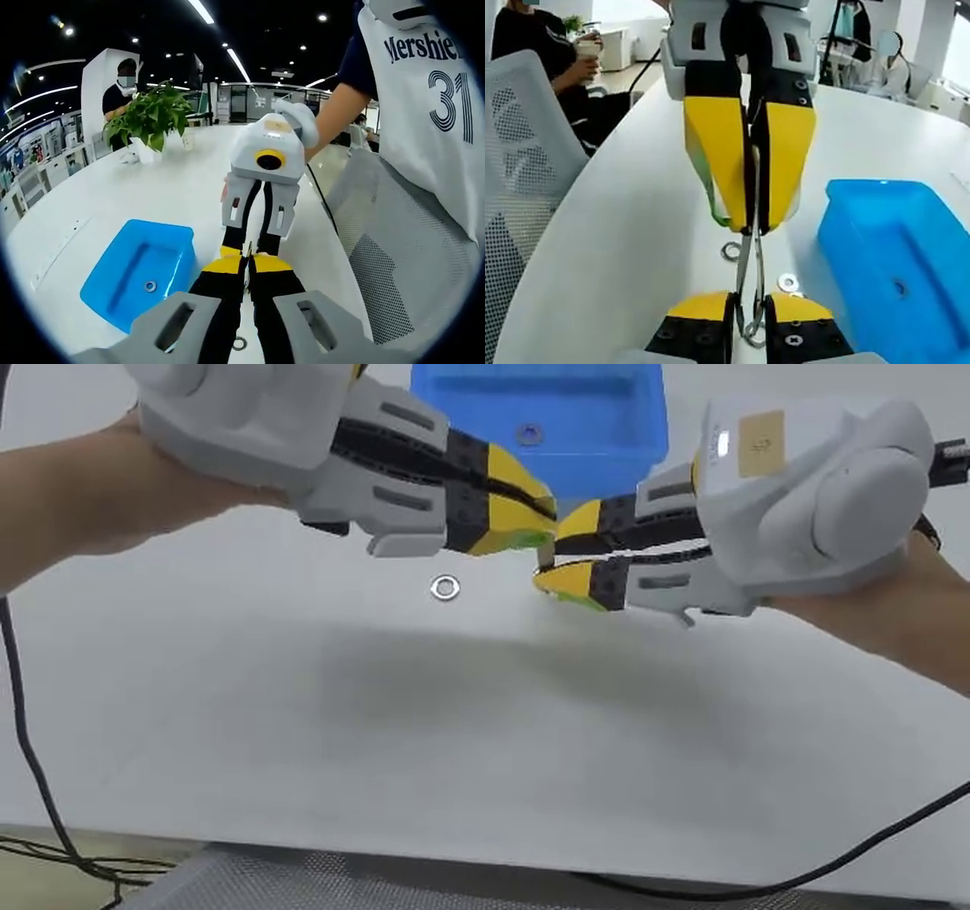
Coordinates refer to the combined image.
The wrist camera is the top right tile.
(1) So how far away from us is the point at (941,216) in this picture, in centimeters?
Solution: It's about 17.1 centimeters away.
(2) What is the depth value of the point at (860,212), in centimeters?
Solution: 20.3 centimeters or so.
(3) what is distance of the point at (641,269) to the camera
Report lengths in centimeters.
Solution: Roughly 17.3 centimeters.
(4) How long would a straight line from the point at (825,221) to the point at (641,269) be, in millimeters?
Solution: 146 millimeters
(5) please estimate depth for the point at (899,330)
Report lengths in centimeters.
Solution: Its depth is about 9.4 centimeters.
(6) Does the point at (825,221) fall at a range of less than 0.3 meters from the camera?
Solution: Yes.
